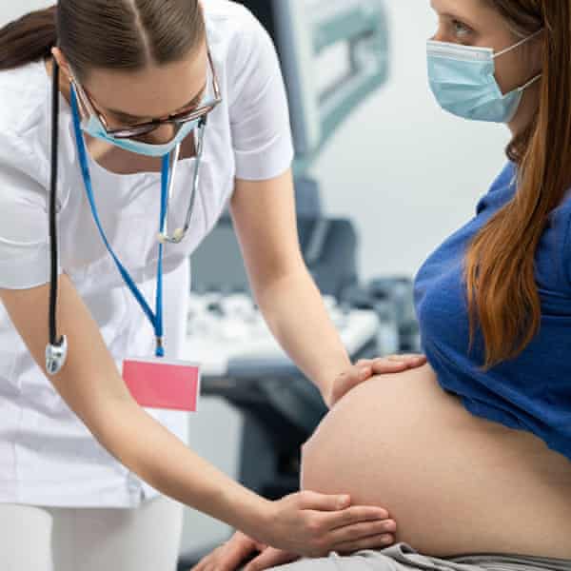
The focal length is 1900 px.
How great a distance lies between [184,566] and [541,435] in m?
3.46

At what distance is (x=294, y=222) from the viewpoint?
3134 millimetres

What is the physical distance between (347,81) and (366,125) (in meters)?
1.02

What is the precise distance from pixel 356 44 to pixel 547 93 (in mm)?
3785

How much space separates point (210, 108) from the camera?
252cm

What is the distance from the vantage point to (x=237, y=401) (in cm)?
511

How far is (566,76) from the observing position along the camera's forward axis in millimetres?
2345

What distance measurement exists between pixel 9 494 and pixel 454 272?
83 cm

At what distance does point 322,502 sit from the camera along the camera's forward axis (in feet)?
8.31

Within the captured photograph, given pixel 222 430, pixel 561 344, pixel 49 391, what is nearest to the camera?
pixel 561 344

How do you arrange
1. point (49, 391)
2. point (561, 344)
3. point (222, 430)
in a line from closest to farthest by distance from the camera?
point (561, 344) < point (49, 391) < point (222, 430)

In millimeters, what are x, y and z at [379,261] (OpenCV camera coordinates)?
(360, -93, 7307)

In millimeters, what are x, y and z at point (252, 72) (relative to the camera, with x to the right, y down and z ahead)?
(-51, -327, 2927)

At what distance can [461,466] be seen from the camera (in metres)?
2.50

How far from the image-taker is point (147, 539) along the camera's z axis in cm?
316

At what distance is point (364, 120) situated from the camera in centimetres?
710

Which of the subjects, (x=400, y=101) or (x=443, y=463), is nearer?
(x=443, y=463)

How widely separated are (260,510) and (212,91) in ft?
1.86

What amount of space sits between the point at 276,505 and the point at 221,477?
0.10 metres

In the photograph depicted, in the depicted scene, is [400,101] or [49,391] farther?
[400,101]

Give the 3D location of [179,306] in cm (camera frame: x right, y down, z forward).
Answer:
(-18, 4, 321)

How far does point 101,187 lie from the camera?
8.97 ft

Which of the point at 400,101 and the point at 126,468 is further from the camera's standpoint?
the point at 400,101
